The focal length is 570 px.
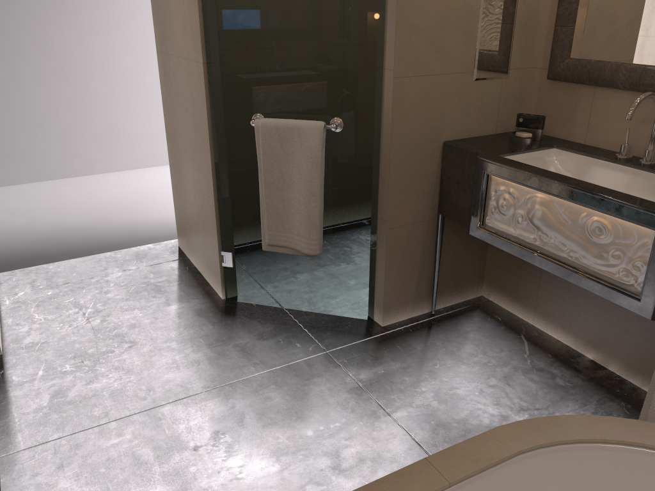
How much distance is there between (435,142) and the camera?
2.45 meters

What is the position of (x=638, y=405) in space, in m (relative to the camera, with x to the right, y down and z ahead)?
(1.18, 0.61, 2.15)

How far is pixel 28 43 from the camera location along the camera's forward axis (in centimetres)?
445

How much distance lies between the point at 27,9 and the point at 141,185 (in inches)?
61.4

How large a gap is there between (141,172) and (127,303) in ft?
8.19

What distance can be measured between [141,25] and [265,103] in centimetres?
132

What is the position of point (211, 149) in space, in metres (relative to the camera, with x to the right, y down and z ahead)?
(-0.54, -0.44, 2.61)

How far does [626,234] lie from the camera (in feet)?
5.80

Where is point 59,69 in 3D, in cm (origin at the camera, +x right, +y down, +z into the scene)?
(-218, -144, 462)

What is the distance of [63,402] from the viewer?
2172 mm

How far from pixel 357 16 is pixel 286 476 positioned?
4537 millimetres

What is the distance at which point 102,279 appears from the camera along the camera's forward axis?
314 cm

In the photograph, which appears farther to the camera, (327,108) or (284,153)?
(327,108)

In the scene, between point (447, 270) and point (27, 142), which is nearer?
point (447, 270)

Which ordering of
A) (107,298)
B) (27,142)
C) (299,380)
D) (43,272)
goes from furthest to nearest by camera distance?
(27,142)
(43,272)
(107,298)
(299,380)

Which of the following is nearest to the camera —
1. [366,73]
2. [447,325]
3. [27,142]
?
[447,325]

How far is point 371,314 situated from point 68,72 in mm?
3245

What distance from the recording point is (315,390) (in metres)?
2.24

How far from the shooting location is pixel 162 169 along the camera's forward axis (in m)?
5.21

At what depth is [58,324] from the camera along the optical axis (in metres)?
2.69

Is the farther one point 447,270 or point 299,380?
point 447,270

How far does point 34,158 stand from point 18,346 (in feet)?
9.00

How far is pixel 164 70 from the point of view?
9.94ft
